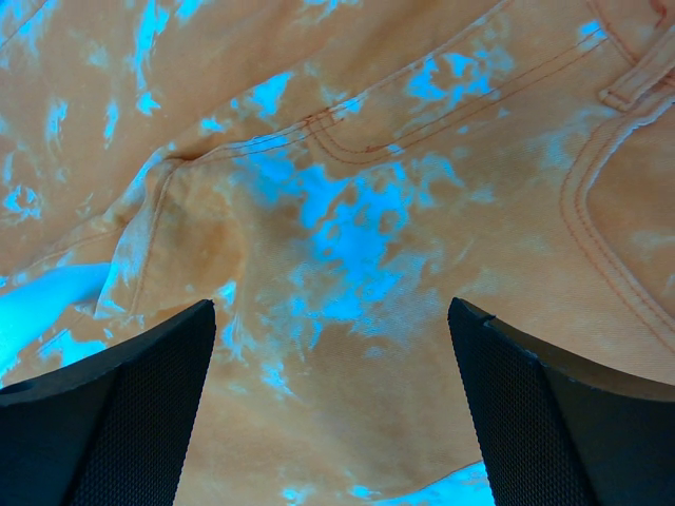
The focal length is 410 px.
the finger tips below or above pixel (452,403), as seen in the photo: above
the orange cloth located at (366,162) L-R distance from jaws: 2 centimeters right
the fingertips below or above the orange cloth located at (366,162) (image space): below
